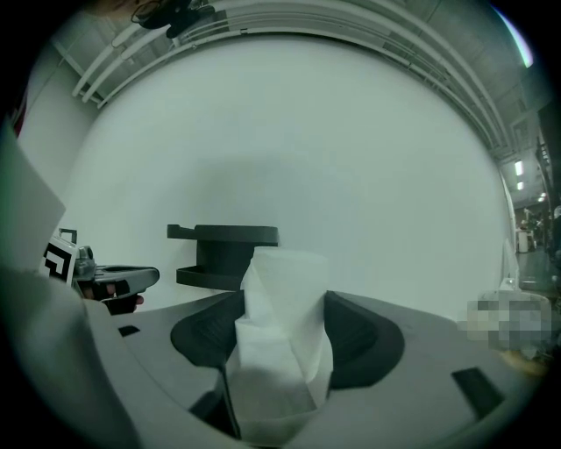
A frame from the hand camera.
How far off is the surface at x=216, y=238 from whoever took this picture?
A) 16.2 cm
B) 11.1 cm
C) 7.6 cm
D) 5.2 cm
A
Not the pixel distance, the real one: how far is the holder at x=224, y=254 from the surface at x=205, y=260?
A) 2.2 cm
B) 9.7 cm
C) 4.7 cm
C
What distance is there between the surface at x=216, y=238 and the surface at x=389, y=223?
A) 12.0 cm
B) 20.8 cm
C) 36.0 cm
C
